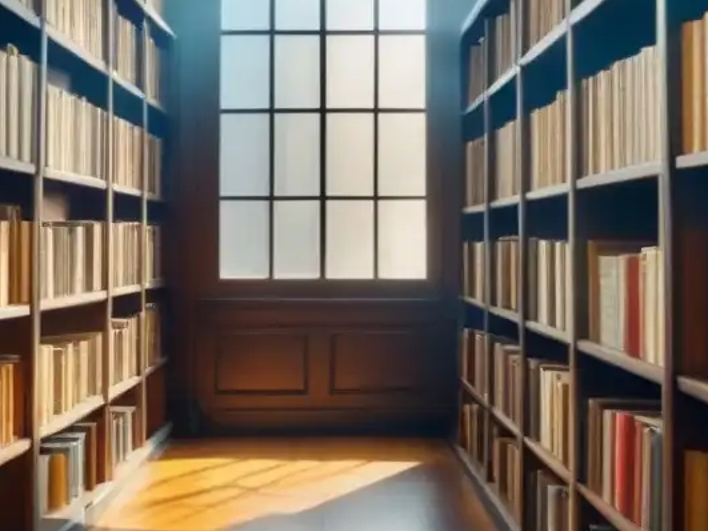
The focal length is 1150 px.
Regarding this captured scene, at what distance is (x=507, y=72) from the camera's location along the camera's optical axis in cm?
482

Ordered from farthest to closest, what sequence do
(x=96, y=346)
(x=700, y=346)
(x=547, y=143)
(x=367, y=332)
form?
(x=367, y=332) > (x=96, y=346) > (x=547, y=143) > (x=700, y=346)

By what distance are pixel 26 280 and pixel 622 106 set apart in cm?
209

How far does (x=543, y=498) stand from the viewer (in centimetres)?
404

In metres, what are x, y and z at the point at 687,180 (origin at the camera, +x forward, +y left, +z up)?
(2.46, -0.71, 0.18)

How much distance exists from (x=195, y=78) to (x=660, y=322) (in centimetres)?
492

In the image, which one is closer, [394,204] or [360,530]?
[360,530]

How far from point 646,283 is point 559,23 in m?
1.27

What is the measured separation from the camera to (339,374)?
698cm

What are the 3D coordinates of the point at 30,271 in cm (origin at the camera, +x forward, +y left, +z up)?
(393, 111, -2)

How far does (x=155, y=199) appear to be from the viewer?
6469mm

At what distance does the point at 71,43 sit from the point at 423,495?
2.50 metres

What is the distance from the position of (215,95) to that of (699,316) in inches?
198

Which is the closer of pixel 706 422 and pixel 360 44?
pixel 706 422

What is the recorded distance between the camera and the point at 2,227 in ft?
12.3

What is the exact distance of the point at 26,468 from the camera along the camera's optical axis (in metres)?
3.94

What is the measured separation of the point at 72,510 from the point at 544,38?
249 cm

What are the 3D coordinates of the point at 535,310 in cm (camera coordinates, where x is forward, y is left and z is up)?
(425, -66, -16)

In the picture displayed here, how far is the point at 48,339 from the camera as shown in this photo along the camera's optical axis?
472cm

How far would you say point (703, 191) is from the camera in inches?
96.5

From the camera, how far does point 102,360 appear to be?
5.07 m

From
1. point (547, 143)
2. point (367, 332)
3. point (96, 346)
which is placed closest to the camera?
point (547, 143)
